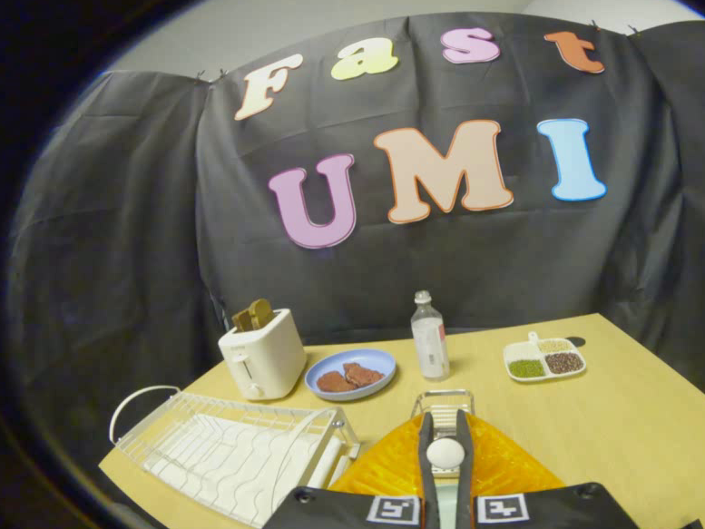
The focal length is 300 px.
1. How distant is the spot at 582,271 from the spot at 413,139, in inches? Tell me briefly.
About 26.6 in, straight-line.
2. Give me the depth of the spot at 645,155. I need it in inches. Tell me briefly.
I'd estimate 20.1 in.
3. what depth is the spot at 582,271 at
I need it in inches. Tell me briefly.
The spot at 582,271 sits about 25.4 in away.
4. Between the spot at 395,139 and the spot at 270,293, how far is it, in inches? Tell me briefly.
Best guess: 28.4 in.
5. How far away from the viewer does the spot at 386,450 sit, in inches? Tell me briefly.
Roughly 3.7 in from the viewpoint.
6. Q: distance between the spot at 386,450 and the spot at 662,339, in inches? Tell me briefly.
43.8 in or so.
